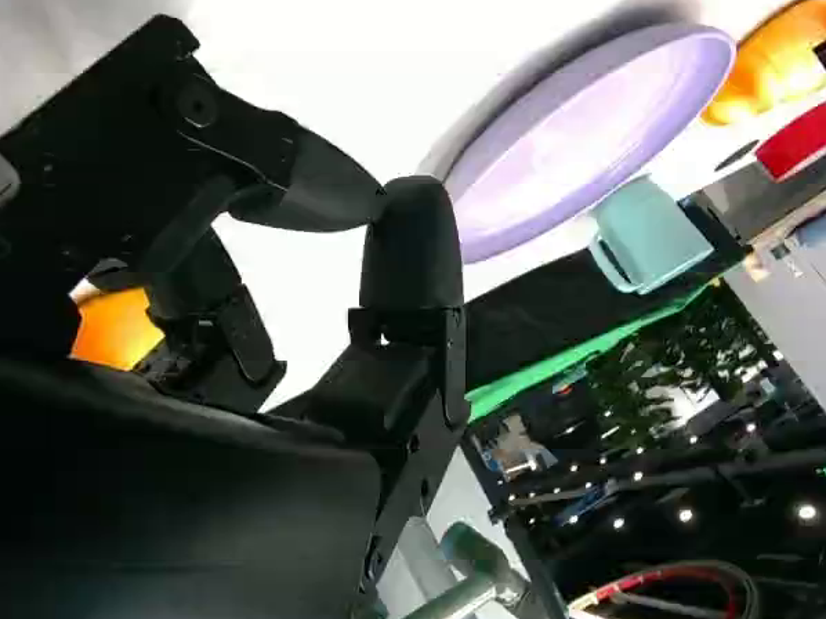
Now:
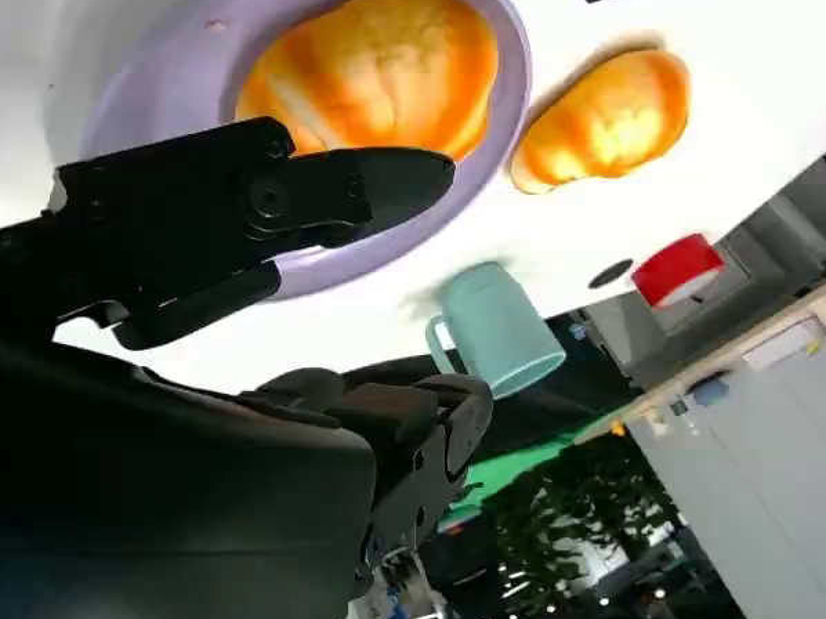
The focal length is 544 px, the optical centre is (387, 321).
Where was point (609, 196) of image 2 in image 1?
hidden
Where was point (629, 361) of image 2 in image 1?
[726, 212]
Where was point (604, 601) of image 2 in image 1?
[693, 439]
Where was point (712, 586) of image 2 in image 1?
[805, 416]
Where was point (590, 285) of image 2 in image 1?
[716, 168]
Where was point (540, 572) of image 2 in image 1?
[631, 419]
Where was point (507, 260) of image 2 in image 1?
[651, 170]
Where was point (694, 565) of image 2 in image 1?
[786, 399]
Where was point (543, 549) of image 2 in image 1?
[634, 398]
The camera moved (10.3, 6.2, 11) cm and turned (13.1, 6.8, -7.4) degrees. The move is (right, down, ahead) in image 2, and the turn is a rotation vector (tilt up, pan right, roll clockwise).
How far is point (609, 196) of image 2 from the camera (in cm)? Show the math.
Match in image 1: hidden, so can't triangulate
Depth by eye ≈ 44.1 cm
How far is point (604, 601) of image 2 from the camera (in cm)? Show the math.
Match in image 1: (693, 439)
Lens distortion: small
Without the rotation = (693, 439) rotated by (-13.1, -6.8, 7.4) degrees = (609, 604)
Shift in x = 609 - 604 = 5 px, too small to triangulate
Depth by eye ≈ 417.8 cm
